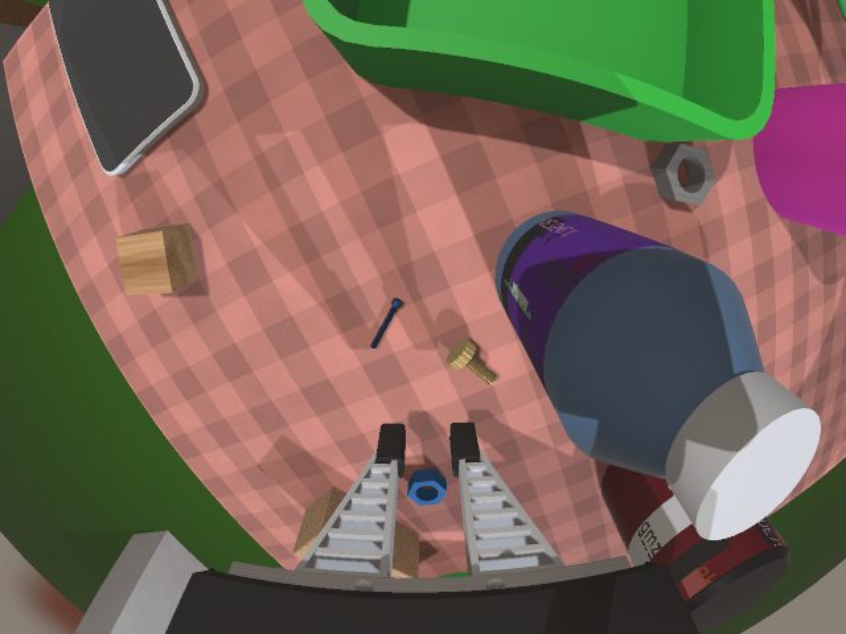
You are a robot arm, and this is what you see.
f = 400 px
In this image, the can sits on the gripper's right.
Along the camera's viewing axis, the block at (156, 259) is 0.15 metres out.
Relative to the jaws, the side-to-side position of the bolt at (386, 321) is 0.02 metres to the left.
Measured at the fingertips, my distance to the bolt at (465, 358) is 0.04 metres.
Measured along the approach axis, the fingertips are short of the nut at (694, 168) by 0.02 metres.
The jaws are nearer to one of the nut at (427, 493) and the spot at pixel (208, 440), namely the nut at (427, 493).
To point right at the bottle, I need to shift 0.04 metres to the right and 0.07 metres up.
